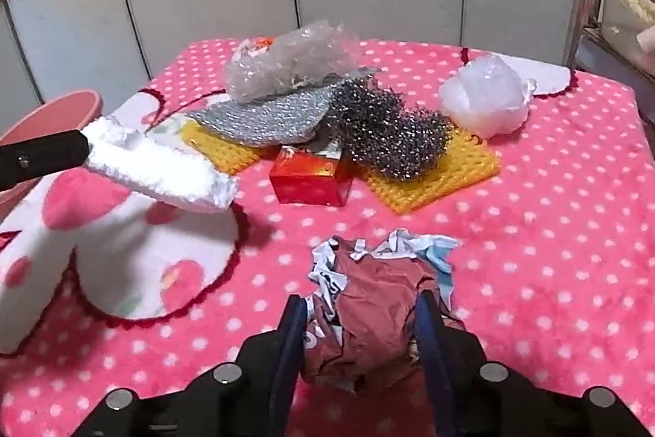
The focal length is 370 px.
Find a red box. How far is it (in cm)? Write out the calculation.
Location: (310, 178)
Endpoints: (308, 205), (312, 153)
Apparent span = sqrt((312 - 308)**2 + (205 - 153)**2) = 52 px
True span ~ 3.0 cm
Distance = focal length * true span / apparent span = 370 * 3.0 / 52 = 21.3 cm
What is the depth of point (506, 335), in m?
0.153
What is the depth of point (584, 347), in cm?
14.1
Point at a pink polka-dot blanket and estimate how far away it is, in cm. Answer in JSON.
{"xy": [570, 244], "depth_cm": 18.5}
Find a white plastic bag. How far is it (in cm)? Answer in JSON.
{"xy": [485, 99], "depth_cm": 22.7}
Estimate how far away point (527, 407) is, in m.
0.063
